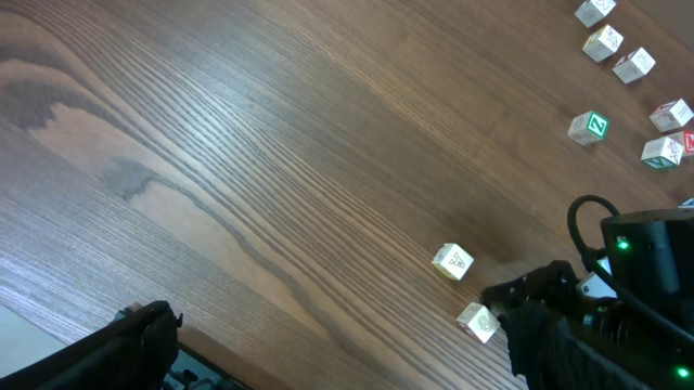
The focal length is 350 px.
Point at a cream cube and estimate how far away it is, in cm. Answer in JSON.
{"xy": [451, 261], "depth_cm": 39.2}
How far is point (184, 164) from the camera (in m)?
0.38
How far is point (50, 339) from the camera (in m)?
0.34
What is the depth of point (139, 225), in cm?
36.7
